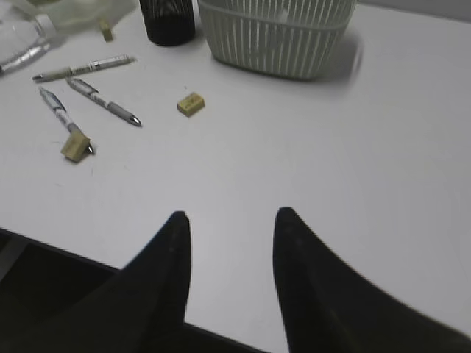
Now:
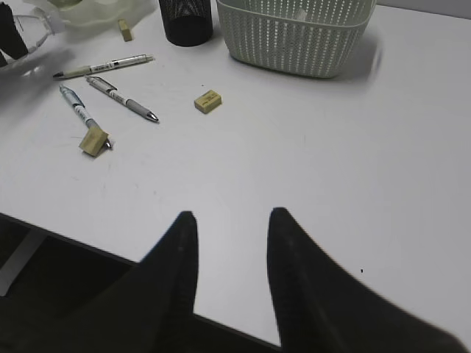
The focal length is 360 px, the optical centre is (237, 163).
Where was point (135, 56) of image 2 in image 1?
[117, 56]
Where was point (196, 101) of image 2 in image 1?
[179, 104]
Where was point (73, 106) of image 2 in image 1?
[54, 110]
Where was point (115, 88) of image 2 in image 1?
[96, 91]
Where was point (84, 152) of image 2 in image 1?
[66, 158]
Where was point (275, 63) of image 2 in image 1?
[257, 65]
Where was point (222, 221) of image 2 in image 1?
[206, 226]
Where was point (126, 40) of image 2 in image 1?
[107, 39]
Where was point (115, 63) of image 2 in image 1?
[97, 65]
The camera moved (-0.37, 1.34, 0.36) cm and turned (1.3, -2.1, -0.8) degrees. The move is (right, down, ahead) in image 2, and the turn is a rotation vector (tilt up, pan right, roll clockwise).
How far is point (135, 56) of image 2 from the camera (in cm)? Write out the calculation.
Match in image 1: (117, 56)
Lens distortion: small
Without the rotation = (117, 56) rotated by (-1.3, 2.1, 0.8) degrees = (134, 64)
Disparity in y = 64 - 56 = 8 px, too small to triangulate
Depth by eye ≈ 54.1 cm
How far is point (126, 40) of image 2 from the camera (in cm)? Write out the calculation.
Match in image 1: (107, 39)
Lens distortion: small
Without the rotation = (107, 39) rotated by (-1.3, 2.1, 0.8) degrees = (124, 48)
Disparity in y = 48 - 40 = 8 px, too small to triangulate
Depth by eye ≈ 57.4 cm
